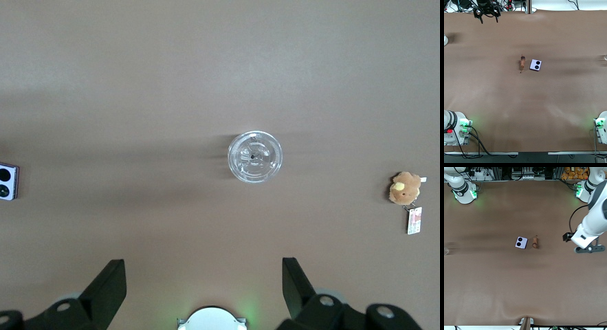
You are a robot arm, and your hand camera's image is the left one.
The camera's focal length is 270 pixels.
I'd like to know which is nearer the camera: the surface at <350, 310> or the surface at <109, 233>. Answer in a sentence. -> I'd say the surface at <350, 310>.
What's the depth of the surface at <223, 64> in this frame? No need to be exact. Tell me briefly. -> Maybe 58cm.
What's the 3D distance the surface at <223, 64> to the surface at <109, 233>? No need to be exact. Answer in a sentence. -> I'd say 50cm.
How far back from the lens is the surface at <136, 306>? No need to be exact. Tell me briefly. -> 72cm.
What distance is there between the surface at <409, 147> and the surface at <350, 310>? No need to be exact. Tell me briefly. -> roughly 65cm
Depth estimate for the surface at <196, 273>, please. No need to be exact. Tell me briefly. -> 69cm, roughly.
